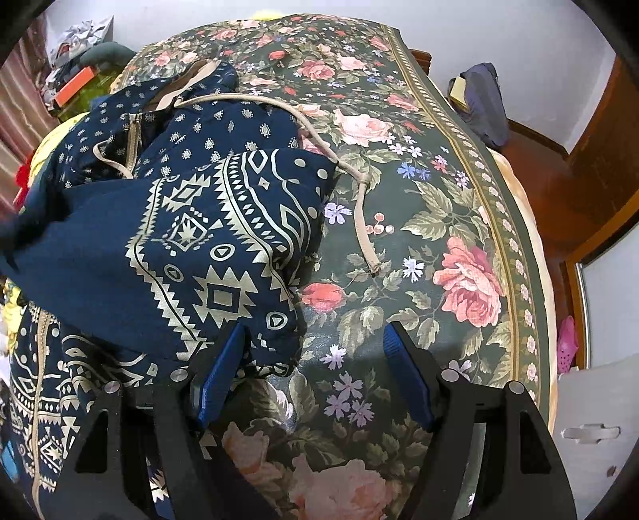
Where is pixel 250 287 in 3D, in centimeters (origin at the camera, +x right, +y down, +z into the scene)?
(-2.9, 1.1, 11.4)

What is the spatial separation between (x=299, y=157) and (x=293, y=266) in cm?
8.1

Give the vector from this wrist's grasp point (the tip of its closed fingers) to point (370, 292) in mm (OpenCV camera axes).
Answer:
(33, -21, 8)

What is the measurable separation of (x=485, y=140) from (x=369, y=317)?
4.361ft

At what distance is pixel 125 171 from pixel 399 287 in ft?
0.95

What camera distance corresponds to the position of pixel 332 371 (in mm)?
120

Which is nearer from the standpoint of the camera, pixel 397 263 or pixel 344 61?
pixel 397 263

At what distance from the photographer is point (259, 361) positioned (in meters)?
0.11

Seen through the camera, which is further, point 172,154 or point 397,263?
point 172,154

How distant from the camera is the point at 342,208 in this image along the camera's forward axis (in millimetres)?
164

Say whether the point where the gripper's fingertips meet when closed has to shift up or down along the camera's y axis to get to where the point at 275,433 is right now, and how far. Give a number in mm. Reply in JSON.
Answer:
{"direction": "down", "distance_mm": 51}

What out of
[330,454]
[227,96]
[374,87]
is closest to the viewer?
[330,454]

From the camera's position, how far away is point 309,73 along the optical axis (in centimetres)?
31.8

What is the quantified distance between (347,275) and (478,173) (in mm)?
166

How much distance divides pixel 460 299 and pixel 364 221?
7.8 centimetres

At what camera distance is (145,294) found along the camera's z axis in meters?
0.11

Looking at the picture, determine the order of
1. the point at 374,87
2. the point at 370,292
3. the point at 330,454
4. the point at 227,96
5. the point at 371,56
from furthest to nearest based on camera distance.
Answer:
the point at 371,56 > the point at 374,87 > the point at 227,96 > the point at 370,292 > the point at 330,454

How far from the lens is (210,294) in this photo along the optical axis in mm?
114

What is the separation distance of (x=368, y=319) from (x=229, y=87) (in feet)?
0.92

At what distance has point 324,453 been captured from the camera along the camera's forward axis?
0.321 ft

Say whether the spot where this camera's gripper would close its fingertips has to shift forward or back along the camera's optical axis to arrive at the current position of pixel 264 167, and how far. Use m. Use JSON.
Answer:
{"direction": "forward", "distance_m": 0.026}

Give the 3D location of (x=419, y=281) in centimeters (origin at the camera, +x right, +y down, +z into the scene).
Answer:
(6.4, 1.0, 13.5)

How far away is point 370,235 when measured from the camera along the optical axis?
152 mm

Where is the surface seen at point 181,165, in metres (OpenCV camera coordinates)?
(-0.115, -0.087, 0.183)

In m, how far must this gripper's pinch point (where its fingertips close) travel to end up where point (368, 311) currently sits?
0.03

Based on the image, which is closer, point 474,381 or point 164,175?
point 474,381

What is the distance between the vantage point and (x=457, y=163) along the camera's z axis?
183 millimetres
